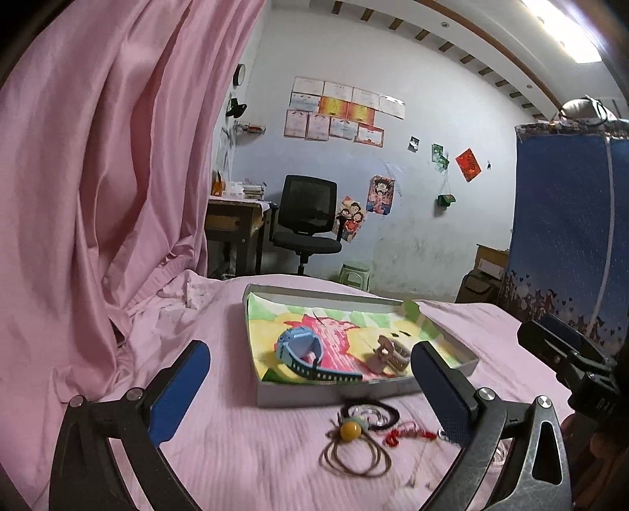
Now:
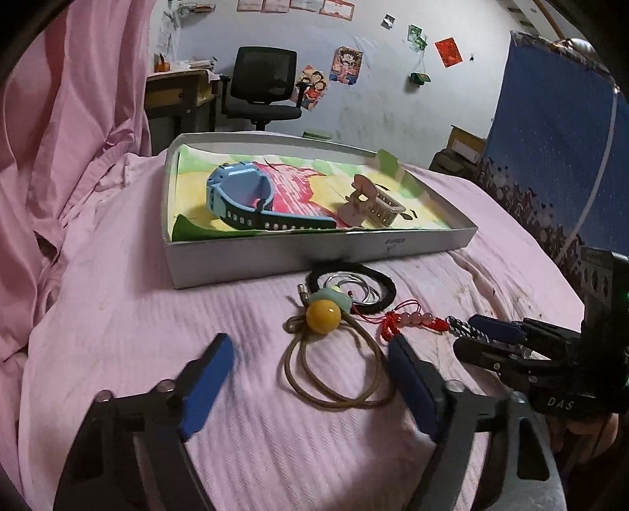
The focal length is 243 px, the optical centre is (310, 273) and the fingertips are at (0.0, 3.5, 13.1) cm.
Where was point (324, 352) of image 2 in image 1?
[348, 450]
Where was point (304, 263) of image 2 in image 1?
[340, 399]
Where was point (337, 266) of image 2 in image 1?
[362, 401]
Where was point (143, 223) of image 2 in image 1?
[227, 356]
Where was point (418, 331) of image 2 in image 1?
[411, 440]
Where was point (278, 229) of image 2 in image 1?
[325, 379]
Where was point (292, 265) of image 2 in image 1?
[333, 400]
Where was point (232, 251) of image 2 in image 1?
[297, 391]
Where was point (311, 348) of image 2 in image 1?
[341, 447]
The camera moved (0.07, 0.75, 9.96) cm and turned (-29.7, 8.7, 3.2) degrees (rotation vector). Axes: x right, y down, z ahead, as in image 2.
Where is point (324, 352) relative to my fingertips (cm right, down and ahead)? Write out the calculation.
Match in image 1: (348, 450)
Lens distortion: too large to triangulate
Depth: about 11.4 cm
Right of the camera: about 0.7 cm
Down from the camera: about 3.9 cm
From the fingertips = (right, down, depth) - fingertips = (0.7, 3.9, 11.4) - (0.0, 3.5, 13.1) = (0.7, 0.4, -1.7) cm
Between the fingers? yes
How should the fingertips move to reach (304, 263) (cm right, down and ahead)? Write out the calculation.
Match in image 1: (340, 399)
Lens distortion: too large to triangulate
Depth: about 15.9 cm
Right of the camera = (x - centre x) * depth / focal length = (304 - 310) * 15.9 / 243 = -0.4 cm
Down from the camera = (y - centre y) * depth / focal length = (263 - 273) * 15.9 / 243 = -0.7 cm
From the fingertips = (right, down, depth) - fingertips = (-0.4, -0.7, 15.9) - (0.0, 3.5, 13.1) = (-0.4, -4.2, 2.8) cm
Between the fingers? no
